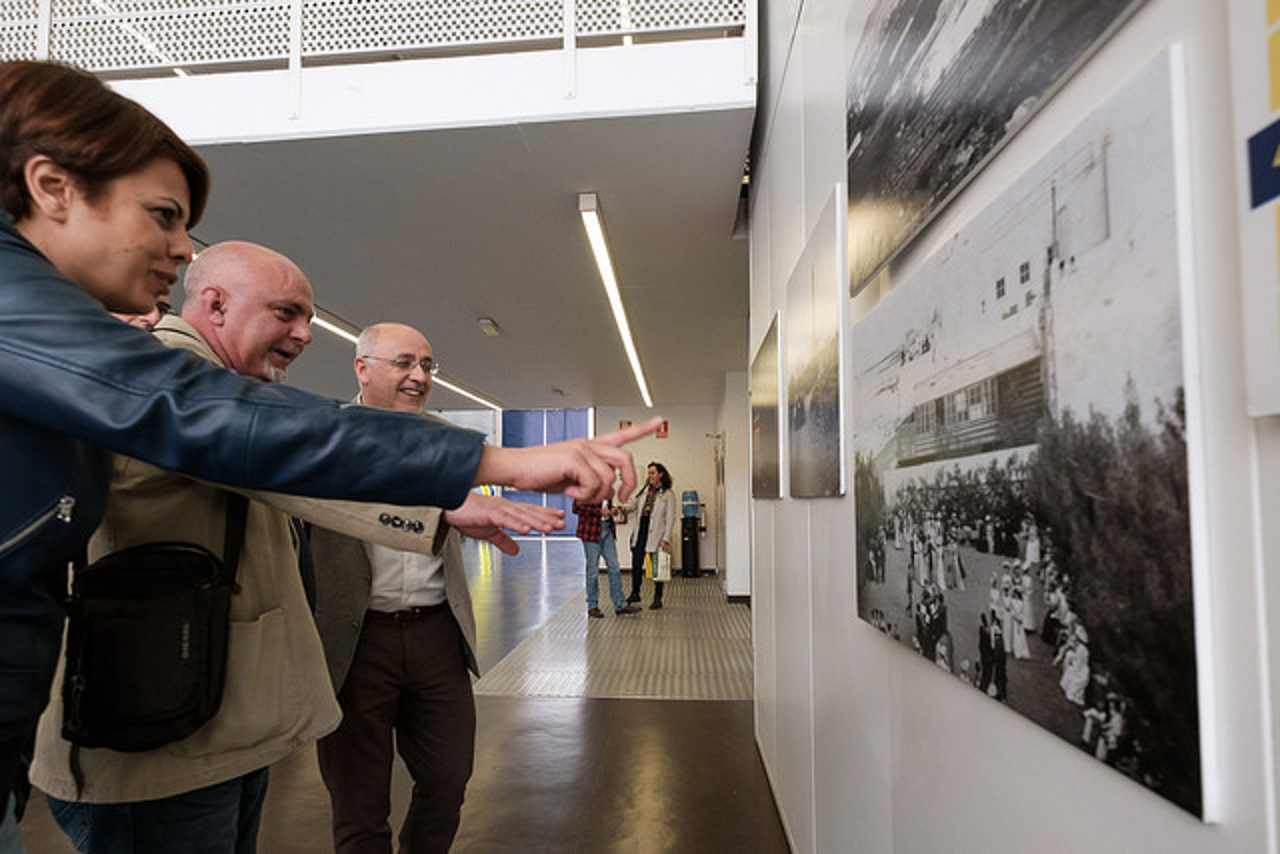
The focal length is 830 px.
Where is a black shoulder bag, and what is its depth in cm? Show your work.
Pixel: (149, 641)
Endpoints: (95, 747), (229, 493)
Size in pixels = sqrt((229 - 95)^2 + (747 - 493)^2) = 287 px
True size: about 34.3 cm
Depth = focal length * true size / size in pixels = 830 * 34.3 / 287 = 99.2 cm
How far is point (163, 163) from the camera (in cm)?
87.2
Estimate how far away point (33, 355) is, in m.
0.716
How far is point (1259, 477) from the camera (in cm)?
60.5
